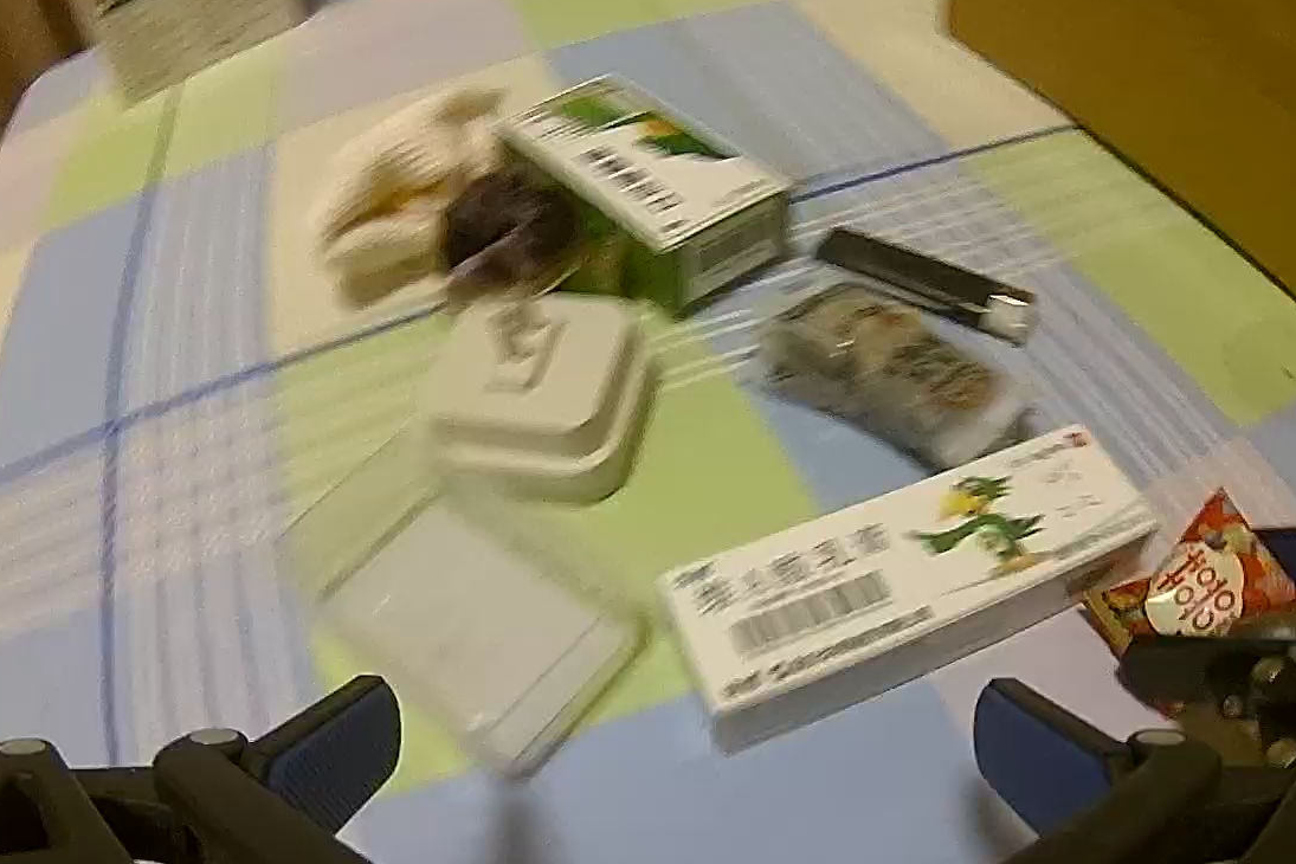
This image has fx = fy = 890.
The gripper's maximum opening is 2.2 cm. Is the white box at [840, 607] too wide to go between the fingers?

Yep.

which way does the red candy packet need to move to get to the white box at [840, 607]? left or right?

Left.

